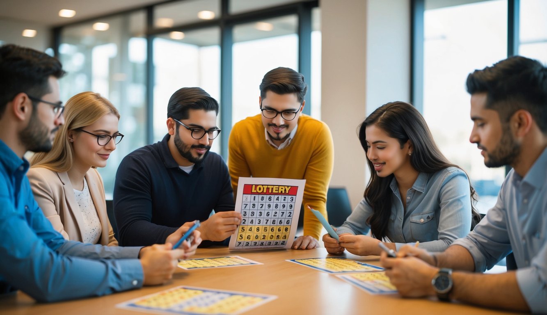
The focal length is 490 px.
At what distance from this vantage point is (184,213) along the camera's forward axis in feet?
7.83

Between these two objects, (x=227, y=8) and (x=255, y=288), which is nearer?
(x=255, y=288)

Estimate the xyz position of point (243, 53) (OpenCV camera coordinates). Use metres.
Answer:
(-0.35, -1.20, 5.62)

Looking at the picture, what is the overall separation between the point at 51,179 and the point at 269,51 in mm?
3664

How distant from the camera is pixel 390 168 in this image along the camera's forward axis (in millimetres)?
2207

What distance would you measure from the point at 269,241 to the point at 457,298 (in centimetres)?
98

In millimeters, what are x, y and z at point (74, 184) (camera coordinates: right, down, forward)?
(-916, 126, 2238)

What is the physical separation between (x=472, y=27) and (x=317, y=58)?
1487mm

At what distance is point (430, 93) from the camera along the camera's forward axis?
180 inches

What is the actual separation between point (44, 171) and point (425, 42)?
370 cm

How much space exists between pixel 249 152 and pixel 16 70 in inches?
58.4

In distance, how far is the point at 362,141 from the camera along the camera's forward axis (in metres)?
2.43

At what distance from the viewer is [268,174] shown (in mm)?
2771

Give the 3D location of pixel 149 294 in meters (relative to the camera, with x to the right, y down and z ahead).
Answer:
(-0.36, 0.40, 1.43)

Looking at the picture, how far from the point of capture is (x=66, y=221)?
6.93ft

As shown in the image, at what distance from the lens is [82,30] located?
7.15 metres

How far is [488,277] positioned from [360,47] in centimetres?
322

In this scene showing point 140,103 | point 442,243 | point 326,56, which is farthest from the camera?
point 140,103

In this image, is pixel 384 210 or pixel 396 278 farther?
pixel 384 210

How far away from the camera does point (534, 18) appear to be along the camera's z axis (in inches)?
156

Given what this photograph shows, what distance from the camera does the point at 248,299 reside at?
1367 mm

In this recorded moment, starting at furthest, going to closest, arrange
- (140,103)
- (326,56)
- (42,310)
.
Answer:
(140,103), (326,56), (42,310)

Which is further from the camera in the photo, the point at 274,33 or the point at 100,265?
the point at 274,33
